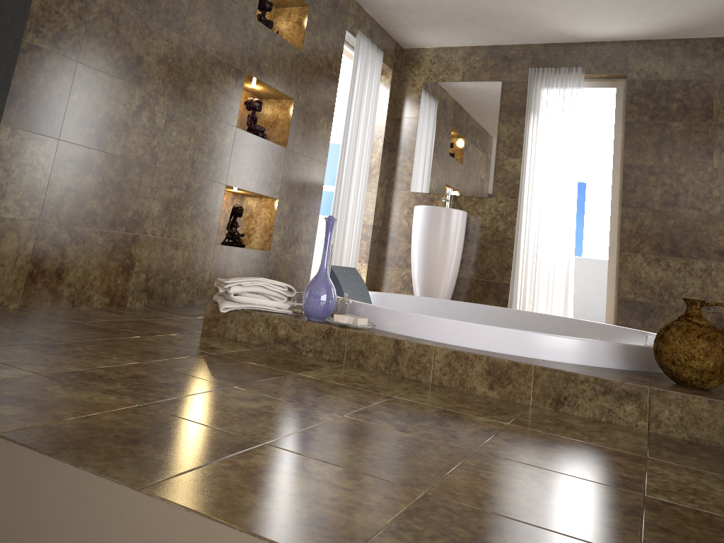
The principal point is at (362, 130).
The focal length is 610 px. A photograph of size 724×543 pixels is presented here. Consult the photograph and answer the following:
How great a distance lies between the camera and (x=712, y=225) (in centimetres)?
462

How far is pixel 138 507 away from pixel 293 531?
0.22 m

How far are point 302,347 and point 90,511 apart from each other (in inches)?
60.0

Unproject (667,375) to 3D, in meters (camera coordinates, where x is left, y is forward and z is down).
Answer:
(-0.97, 1.94, 0.78)

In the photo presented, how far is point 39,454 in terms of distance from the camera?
99 cm

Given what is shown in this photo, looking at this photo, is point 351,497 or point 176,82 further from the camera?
point 176,82

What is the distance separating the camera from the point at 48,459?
977mm

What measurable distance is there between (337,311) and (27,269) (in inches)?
51.2

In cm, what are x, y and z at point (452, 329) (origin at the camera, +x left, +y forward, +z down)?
(-33, 221, 72)

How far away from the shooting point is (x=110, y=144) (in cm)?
290

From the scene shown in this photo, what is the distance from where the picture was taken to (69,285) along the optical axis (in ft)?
8.93

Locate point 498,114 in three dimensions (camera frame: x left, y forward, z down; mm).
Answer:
(-1233, 5534, -152)

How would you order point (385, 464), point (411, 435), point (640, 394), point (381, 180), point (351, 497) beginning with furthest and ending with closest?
point (381, 180) > point (640, 394) > point (411, 435) > point (385, 464) > point (351, 497)

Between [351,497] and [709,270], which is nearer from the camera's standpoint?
[351,497]

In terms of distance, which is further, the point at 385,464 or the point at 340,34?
the point at 340,34

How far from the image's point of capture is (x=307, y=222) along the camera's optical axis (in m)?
4.55

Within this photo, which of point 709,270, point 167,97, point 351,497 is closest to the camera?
point 351,497

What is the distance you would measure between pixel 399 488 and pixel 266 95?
3.48 meters

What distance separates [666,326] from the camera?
1978mm

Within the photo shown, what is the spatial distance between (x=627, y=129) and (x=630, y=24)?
2.81 feet

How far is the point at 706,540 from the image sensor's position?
100cm

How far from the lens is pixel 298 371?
1.97 metres

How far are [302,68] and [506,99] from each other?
2080mm
